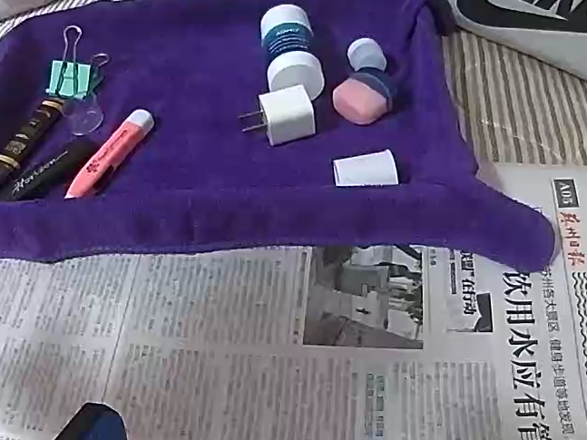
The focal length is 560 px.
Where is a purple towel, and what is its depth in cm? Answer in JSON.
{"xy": [209, 195], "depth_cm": 27.8}
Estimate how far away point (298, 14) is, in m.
0.37
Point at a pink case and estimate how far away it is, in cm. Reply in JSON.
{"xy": [359, 100], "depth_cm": 34.2}
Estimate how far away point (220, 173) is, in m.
0.33
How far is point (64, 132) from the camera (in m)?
0.35
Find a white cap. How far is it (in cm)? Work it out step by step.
Position in the image: (364, 171)
Edge pixels: (334, 175), (396, 167)
Size in the image = √((396 − 334)² + (175 − 167)²) = 63 px
Actual size ≈ 3.3 cm
Distance from the camera = focal length × actual size / size in the image = 560 × 3.3 / 63 = 29.3 cm
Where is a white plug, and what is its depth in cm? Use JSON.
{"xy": [286, 116], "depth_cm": 32.4}
